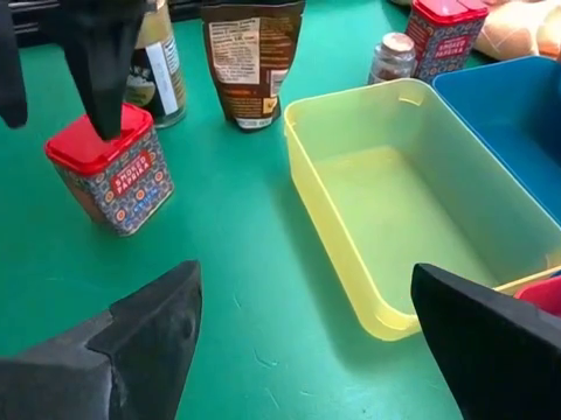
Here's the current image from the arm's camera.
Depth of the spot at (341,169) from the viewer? 35.2 centimetres or so.
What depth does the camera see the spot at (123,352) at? I'd say 6.2 centimetres.
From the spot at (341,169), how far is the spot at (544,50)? Estimated: 26.7 centimetres.
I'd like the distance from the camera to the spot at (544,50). That's 40.7 centimetres.
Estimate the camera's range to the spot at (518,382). I'd say 6.7 centimetres.
